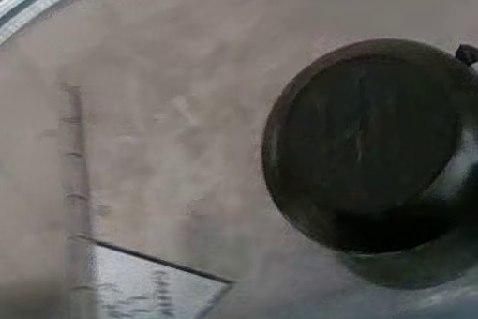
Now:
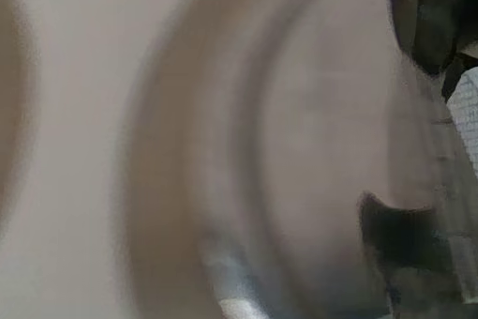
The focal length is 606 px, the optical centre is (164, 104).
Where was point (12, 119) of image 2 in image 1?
out of view
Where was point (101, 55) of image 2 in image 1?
out of view
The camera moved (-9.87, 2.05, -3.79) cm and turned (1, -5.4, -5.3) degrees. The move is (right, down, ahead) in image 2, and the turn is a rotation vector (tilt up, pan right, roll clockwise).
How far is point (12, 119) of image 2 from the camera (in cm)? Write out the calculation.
Same point in image 1: out of view, so can't triangulate
Estimated depth ~ 24.8 cm
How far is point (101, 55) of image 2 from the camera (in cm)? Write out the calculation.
Same point in image 1: out of view, so can't triangulate
Estimated depth ~ 25.6 cm
